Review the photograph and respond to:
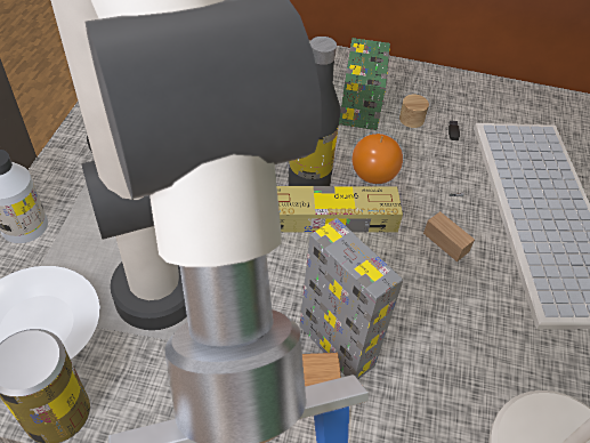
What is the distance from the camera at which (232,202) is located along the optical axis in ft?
0.862

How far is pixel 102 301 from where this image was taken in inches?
29.32

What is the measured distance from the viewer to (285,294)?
2.509 ft

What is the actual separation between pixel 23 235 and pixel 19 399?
28.7 cm

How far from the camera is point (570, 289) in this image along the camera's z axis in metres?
0.770

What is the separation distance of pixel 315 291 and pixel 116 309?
0.784ft

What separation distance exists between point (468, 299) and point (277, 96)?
58.7 centimetres

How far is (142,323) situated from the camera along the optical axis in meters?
0.709

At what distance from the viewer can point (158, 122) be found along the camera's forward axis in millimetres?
236

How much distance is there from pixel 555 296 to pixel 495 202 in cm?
17.0

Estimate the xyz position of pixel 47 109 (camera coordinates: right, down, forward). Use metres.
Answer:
(-0.726, -0.330, 1.852)

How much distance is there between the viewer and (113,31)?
24.0 cm

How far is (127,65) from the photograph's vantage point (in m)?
0.233

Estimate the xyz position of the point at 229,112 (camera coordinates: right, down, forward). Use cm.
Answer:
(-2.5, -4.2, 24.4)

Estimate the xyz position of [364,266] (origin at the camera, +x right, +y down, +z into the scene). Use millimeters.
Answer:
(65, 42, 580)

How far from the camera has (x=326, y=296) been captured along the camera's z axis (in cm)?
63.8

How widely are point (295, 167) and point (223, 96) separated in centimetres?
59.1
